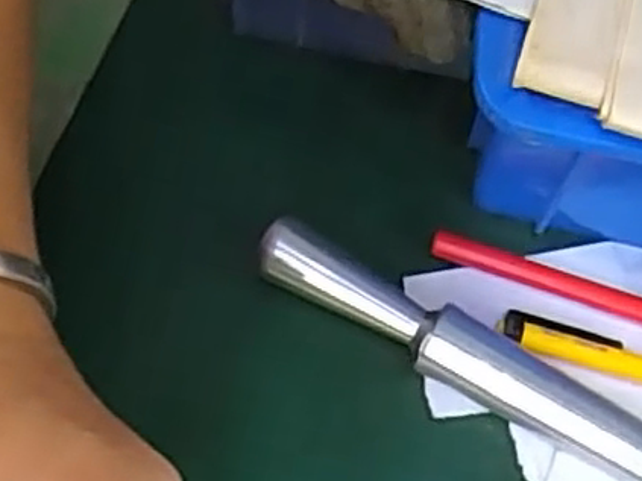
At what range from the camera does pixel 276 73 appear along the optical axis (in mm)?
358

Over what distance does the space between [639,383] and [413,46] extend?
132mm

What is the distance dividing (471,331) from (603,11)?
107 millimetres

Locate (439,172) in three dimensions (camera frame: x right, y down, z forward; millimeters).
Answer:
(43, -25, 354)

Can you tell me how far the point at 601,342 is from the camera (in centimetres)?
31.9

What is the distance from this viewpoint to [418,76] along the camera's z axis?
0.358 meters

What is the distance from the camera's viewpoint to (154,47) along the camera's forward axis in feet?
1.150

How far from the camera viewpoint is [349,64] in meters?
0.358

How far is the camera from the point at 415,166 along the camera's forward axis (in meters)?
0.355

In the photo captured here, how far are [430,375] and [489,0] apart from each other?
0.117 metres

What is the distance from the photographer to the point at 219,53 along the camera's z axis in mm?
356

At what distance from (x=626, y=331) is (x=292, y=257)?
4.47 inches

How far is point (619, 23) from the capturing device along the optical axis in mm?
252

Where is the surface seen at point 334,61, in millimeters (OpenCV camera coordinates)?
(5, -66, 358)

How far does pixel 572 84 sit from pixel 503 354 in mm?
94

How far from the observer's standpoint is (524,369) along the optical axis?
30.4 centimetres

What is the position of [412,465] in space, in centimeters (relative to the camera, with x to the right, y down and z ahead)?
(2.8, 6.9, 30.7)

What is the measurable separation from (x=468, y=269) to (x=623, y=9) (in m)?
0.108
